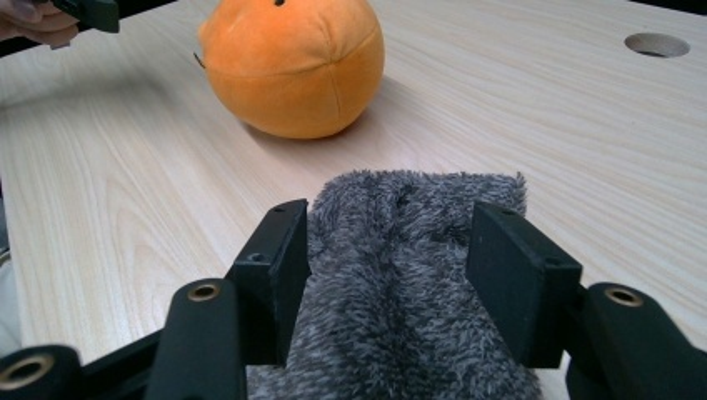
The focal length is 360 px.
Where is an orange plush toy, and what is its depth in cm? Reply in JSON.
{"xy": [292, 59], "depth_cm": 21.2}
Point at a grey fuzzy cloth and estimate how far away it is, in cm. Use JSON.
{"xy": [396, 339], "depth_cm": 11.6}
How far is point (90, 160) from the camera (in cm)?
29.5
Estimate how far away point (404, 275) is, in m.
0.14
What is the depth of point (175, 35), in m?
0.46
